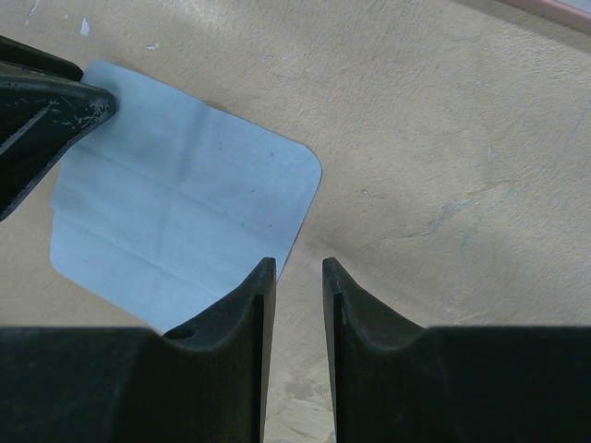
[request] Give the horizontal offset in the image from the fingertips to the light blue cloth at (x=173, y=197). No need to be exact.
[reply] 7 cm to the left.
